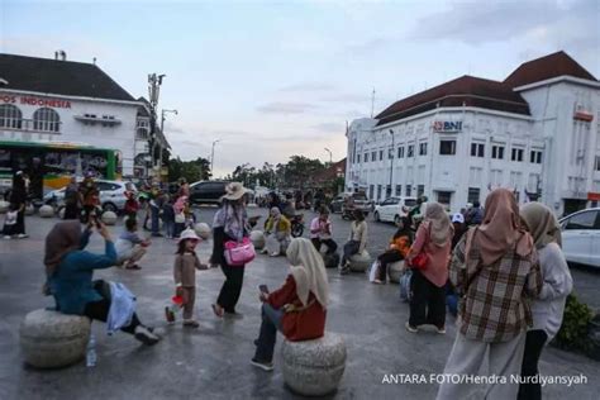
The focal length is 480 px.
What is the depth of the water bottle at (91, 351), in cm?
460.5
